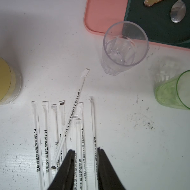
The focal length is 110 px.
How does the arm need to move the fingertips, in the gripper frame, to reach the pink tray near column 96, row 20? Roughly 30 mm right, 127 mm up and 290 mm forward.
